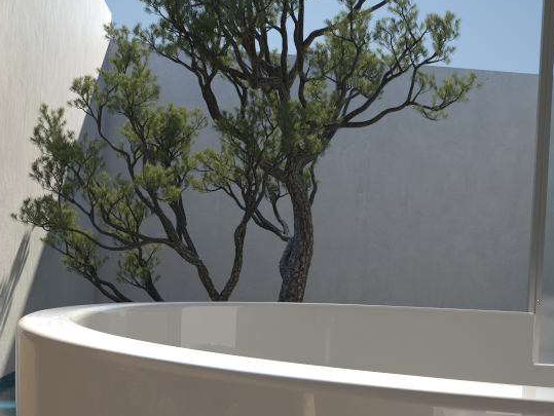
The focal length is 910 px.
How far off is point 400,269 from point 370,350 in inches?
303

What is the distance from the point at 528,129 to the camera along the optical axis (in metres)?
8.96

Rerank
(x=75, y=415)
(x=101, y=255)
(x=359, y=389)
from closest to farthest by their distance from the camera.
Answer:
(x=359, y=389) < (x=75, y=415) < (x=101, y=255)

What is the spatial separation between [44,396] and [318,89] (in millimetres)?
5822

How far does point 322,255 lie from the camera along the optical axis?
8.80m

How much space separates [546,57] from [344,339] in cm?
206

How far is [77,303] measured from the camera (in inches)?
305

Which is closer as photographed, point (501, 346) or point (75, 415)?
point (75, 415)

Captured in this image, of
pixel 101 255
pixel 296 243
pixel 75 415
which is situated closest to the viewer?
pixel 75 415

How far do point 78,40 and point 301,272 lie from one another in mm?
2792

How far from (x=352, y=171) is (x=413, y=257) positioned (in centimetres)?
104

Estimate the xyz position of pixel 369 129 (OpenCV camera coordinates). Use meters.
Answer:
(0.91, -0.76, 8.89)

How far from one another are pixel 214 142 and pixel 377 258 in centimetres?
194

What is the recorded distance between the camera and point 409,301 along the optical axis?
28.9ft

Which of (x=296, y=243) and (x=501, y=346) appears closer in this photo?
(x=501, y=346)

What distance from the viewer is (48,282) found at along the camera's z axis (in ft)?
21.4

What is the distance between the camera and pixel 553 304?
296cm

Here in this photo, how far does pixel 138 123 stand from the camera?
17.7 ft

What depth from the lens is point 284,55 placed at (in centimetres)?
535

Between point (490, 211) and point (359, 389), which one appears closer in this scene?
point (359, 389)

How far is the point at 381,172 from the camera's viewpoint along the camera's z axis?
8.87 m

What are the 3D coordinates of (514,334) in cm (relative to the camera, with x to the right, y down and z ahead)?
(33, 18, 126)

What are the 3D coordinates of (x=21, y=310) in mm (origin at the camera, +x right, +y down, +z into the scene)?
(-1581, 640, 5732)
